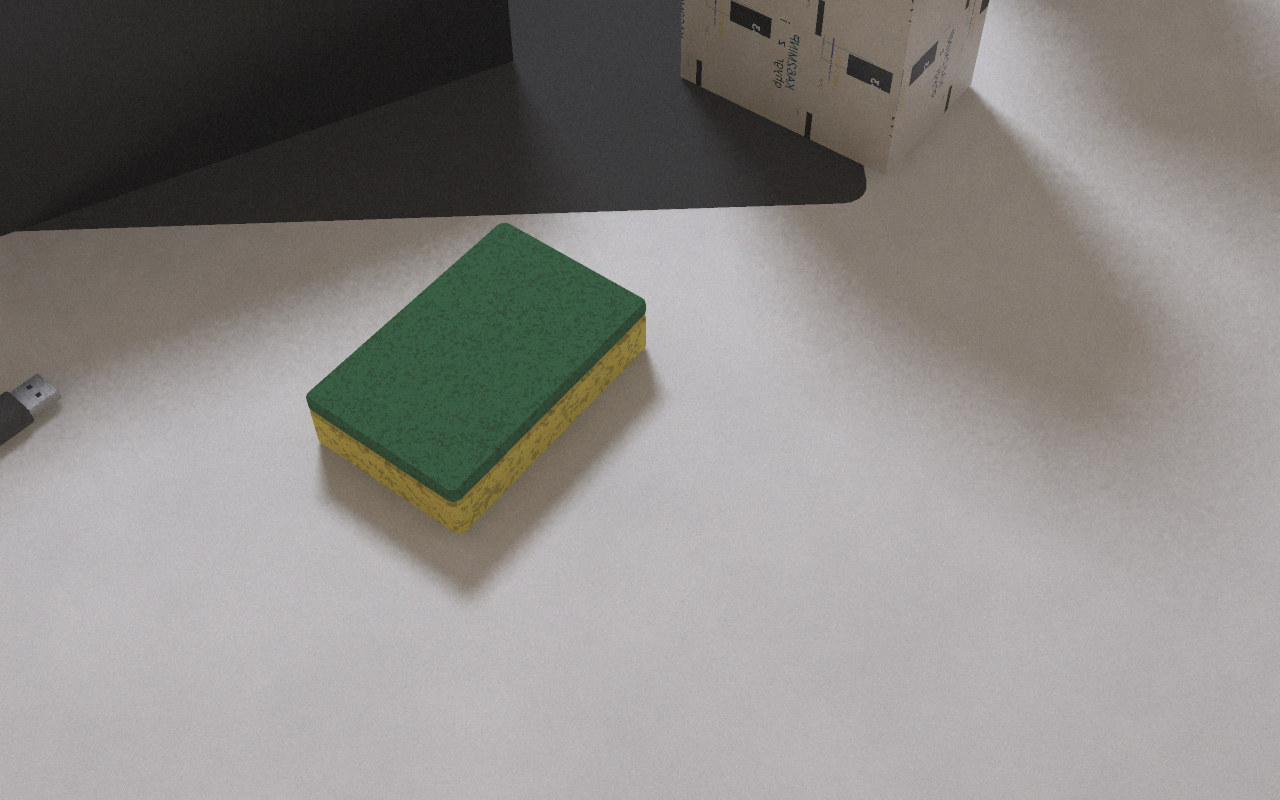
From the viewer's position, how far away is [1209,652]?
1.488ft

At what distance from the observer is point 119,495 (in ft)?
1.61

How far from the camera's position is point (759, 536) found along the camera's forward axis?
480mm

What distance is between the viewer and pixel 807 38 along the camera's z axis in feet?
1.84

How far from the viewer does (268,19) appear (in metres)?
0.56

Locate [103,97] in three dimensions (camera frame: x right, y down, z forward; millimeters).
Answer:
(-198, -111, 544)

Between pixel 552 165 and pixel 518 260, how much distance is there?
0.08 m

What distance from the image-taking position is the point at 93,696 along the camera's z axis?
447 millimetres

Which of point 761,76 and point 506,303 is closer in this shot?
point 506,303

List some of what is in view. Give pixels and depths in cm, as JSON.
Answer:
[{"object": "sponge", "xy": [479, 375], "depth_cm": 49.0}]

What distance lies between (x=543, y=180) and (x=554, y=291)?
0.09 metres

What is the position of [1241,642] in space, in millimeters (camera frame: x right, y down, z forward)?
(185, 75, 456)

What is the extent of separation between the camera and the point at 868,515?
1.592ft

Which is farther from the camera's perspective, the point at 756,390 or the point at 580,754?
the point at 756,390

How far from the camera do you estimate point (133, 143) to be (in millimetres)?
565

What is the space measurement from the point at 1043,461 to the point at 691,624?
0.14 metres

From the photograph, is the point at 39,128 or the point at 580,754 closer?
the point at 580,754

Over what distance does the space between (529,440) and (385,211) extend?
0.14 metres
